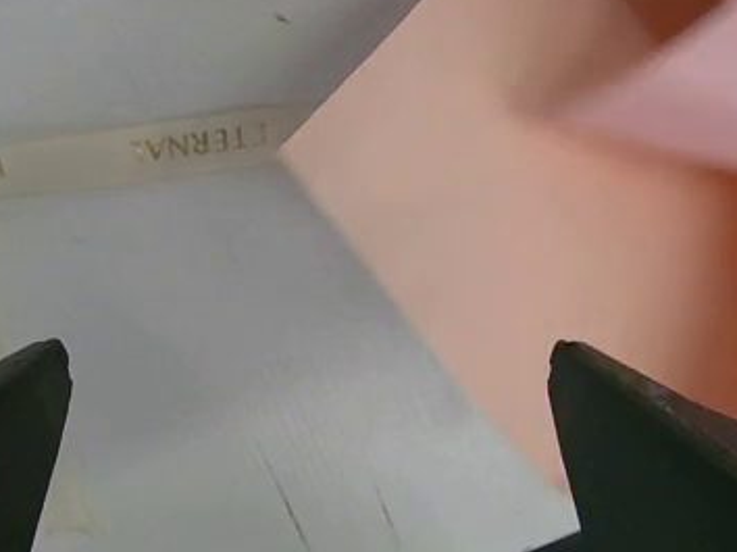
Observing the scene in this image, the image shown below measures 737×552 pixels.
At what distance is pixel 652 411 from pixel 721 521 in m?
0.020

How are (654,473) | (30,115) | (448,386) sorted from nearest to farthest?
(654,473) → (30,115) → (448,386)

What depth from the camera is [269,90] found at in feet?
1.131

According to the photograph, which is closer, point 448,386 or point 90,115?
point 90,115

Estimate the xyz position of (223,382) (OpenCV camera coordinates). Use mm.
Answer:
(-65, 48, 365)

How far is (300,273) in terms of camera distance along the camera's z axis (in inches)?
14.16

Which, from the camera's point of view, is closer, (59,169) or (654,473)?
(654,473)

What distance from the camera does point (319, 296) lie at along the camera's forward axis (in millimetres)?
362

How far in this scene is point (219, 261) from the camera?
1.165 feet

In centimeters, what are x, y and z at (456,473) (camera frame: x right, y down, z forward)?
(4.1, 9.2, 38.5)

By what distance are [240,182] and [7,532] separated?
24.5 centimetres

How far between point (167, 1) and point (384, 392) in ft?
0.638

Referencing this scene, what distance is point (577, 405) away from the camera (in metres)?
0.136

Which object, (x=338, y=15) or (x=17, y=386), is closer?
(x=17, y=386)

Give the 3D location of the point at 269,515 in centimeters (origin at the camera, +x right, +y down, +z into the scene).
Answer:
(-4.6, 11.1, 38.0)

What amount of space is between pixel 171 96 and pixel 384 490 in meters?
0.202

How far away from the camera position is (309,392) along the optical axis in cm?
37.0

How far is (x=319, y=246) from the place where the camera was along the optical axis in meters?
0.358

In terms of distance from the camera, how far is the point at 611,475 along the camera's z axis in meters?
0.121

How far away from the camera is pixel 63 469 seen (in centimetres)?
36.6

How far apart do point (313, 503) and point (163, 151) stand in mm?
174

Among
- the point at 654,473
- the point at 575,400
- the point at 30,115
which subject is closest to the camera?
the point at 654,473

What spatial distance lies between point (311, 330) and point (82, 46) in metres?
0.156
